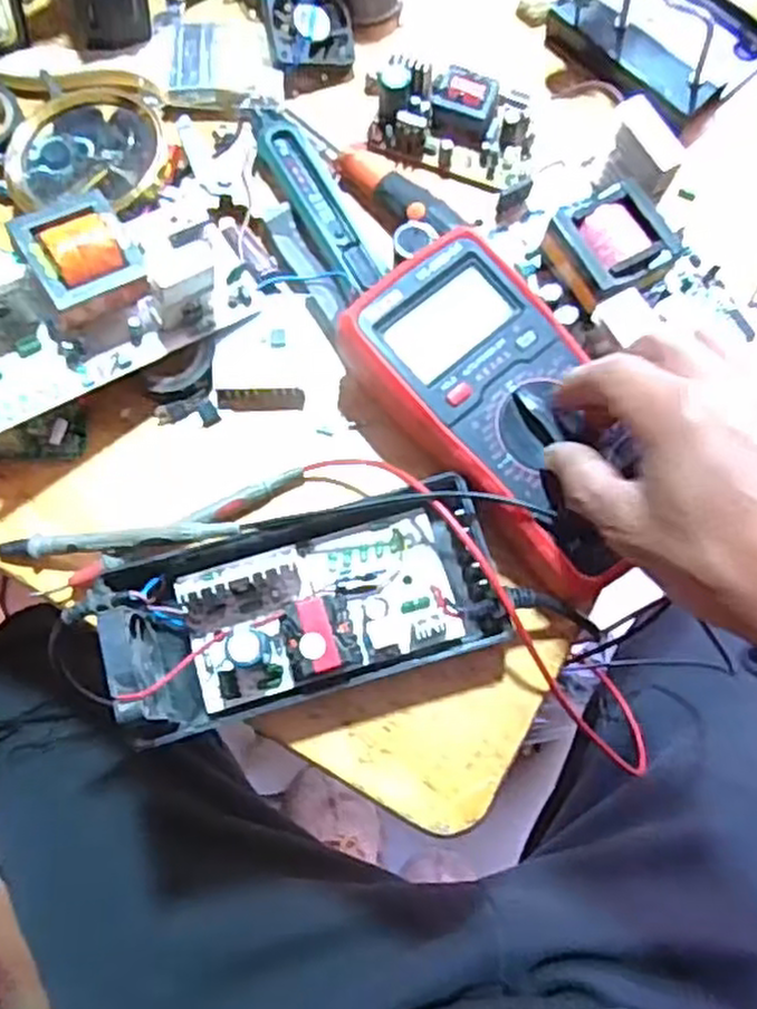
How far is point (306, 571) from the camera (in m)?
0.349
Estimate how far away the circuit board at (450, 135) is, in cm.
46.6
